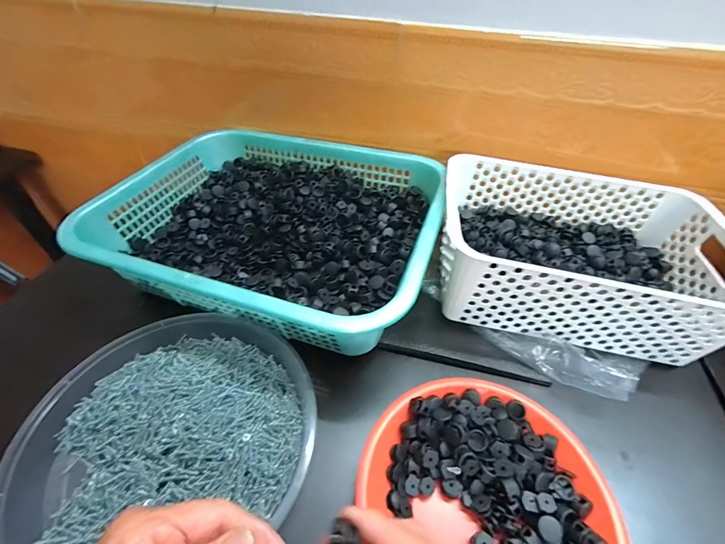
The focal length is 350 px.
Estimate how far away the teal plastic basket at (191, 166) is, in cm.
42.9
